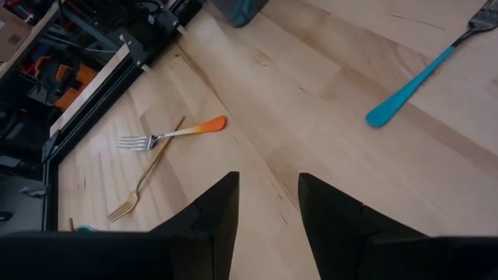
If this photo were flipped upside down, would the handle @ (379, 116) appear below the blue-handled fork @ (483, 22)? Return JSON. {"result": "no"}
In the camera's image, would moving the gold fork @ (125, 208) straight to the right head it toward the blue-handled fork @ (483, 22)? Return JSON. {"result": "yes"}
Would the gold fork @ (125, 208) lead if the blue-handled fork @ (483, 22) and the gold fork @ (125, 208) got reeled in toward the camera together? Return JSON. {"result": "no"}
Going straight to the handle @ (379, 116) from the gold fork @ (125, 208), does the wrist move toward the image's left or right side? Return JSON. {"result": "right"}
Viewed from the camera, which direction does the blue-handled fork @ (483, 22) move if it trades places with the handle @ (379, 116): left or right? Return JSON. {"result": "left"}
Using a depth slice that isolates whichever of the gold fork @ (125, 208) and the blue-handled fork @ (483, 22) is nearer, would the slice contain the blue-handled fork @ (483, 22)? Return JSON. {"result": "yes"}
